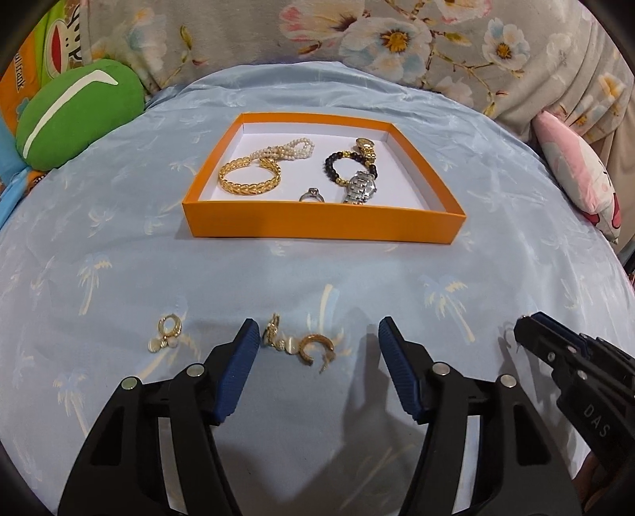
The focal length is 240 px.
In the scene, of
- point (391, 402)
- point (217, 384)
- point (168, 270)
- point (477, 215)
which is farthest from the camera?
point (477, 215)

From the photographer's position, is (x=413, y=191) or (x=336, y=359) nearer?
(x=336, y=359)

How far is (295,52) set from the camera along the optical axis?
40.8 centimetres

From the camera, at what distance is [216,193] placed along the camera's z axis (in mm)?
198

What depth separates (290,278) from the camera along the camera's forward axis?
0.149 meters

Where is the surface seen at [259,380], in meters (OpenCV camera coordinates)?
(-0.029, 0.060, 0.108)

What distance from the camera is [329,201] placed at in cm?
20.4

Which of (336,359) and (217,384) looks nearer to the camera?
(217,384)

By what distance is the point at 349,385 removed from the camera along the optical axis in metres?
0.110

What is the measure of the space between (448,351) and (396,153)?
249 mm

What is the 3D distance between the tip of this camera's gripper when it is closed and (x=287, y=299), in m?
0.022

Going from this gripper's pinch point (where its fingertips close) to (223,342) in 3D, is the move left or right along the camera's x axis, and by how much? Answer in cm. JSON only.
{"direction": "left", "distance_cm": 5.0}

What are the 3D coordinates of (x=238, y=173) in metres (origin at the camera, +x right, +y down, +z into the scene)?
(-0.078, -0.084, 0.223)

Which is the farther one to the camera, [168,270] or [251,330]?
[168,270]

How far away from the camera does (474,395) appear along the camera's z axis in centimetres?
6.0

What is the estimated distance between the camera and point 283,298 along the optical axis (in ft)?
0.458

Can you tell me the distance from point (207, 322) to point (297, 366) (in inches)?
2.19

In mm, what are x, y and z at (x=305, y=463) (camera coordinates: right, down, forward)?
(-6, 93, 82)

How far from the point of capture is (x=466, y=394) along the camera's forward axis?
58mm

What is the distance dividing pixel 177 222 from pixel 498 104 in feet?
2.606

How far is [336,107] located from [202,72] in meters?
0.348

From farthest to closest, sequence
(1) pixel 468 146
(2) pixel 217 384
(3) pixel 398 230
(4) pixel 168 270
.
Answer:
(1) pixel 468 146
(3) pixel 398 230
(4) pixel 168 270
(2) pixel 217 384

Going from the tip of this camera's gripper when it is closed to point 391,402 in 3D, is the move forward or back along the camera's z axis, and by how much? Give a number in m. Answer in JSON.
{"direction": "back", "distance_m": 0.026}

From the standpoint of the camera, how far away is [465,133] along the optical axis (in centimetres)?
38.5

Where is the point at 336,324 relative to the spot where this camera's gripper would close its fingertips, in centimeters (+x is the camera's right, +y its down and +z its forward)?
(1.1, 0.2, 0.2)

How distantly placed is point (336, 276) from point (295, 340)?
4.9 centimetres

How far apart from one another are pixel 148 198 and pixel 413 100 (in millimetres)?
514
